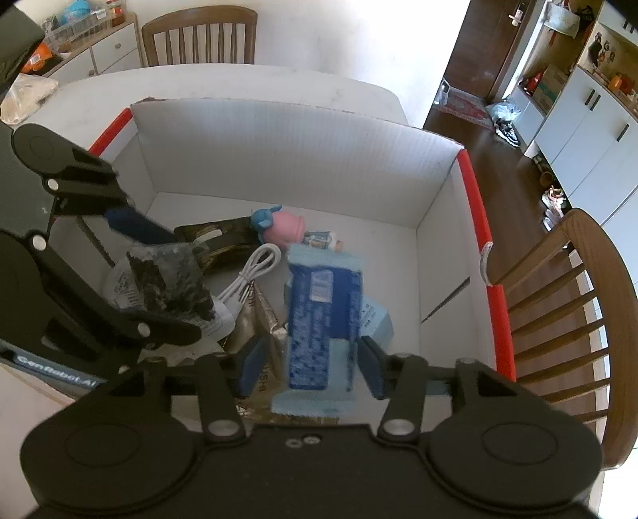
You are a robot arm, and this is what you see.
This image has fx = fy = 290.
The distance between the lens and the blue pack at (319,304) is 154 mm.
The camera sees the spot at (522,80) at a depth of 1649 mm.
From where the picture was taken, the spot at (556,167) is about 1422 mm away.
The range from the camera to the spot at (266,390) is 166 mm.
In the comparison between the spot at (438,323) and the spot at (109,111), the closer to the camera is the spot at (438,323).
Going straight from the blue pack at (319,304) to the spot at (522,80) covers 2869 mm.
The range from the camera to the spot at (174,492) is 36 mm.
